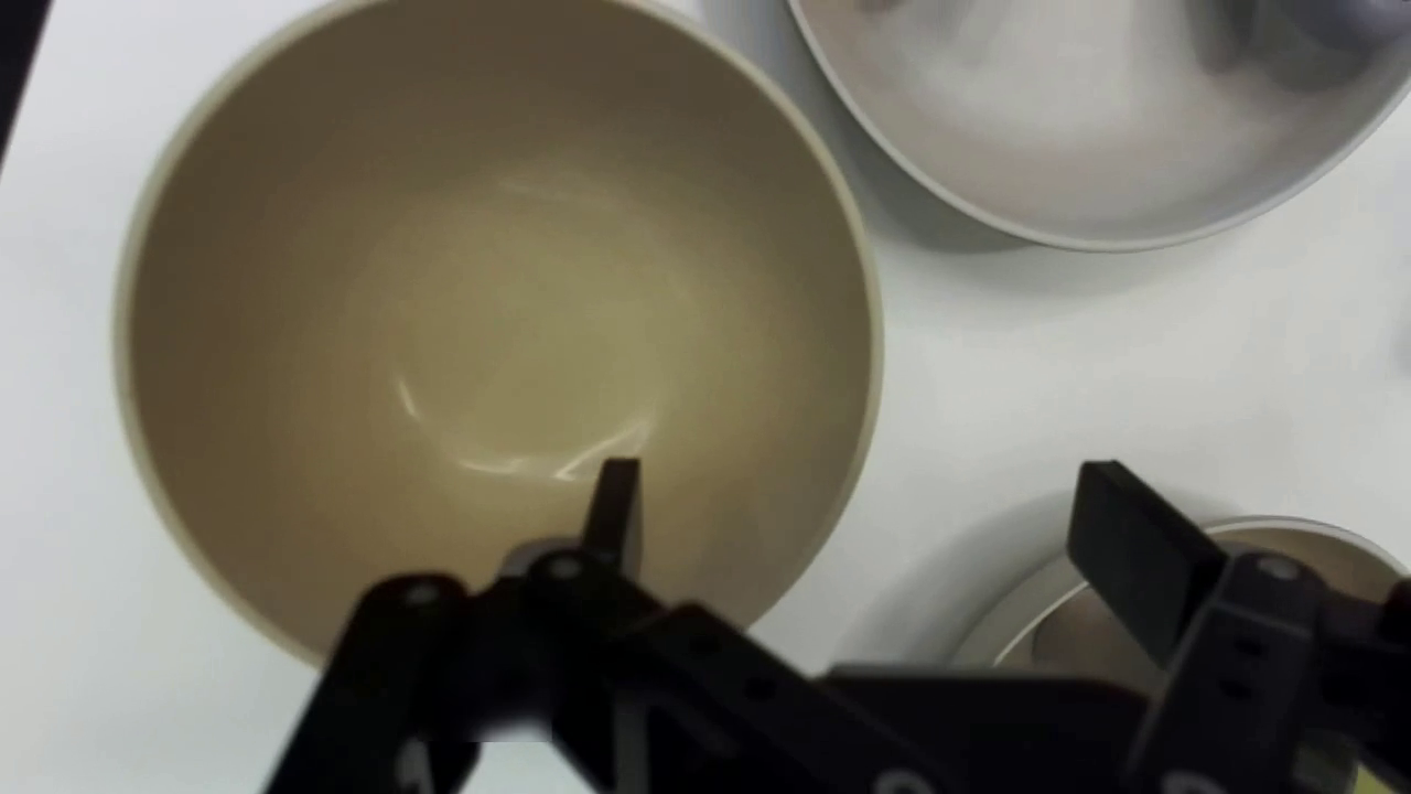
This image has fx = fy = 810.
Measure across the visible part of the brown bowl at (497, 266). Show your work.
Real span ≈ 14.5 cm
Edge pixels: (117, 348), (874, 286)
Span in pixels = sqrt((874 - 117)^2 + (348 - 286)^2) = 760 px
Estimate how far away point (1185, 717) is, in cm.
7.8
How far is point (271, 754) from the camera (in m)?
0.28
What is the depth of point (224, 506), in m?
0.17
